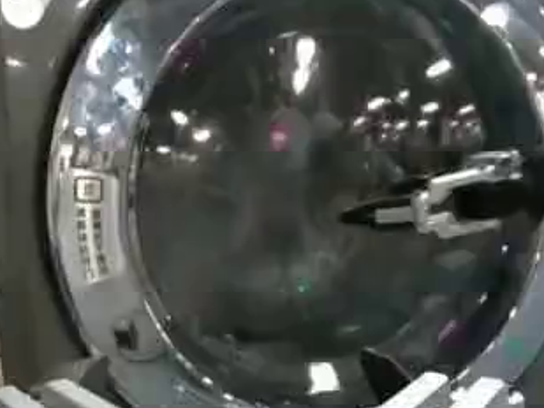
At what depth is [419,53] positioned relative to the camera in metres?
0.598

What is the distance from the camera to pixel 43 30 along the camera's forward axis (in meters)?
0.514

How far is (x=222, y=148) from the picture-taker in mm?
567

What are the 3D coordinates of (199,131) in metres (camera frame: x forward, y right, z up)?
(0.558, -0.070, 0.070)

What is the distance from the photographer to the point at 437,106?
607 mm

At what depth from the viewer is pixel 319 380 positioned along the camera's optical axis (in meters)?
0.577

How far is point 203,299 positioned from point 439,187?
268mm

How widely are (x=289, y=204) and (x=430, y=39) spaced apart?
211 millimetres

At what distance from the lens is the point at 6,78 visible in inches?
20.38

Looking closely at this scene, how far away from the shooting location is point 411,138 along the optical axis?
1.984 feet

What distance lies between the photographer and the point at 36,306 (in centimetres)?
53.3

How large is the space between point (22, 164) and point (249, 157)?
0.217 metres

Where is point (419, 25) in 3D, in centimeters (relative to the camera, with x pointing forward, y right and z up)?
(58.5, 14.1, 17.2)

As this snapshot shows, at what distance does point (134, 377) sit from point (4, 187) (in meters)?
0.216

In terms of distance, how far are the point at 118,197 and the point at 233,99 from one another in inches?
5.84

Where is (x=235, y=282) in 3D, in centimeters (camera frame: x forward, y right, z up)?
(57.9, -3.8, -7.9)

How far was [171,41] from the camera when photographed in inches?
20.01

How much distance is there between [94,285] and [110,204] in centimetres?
7.5
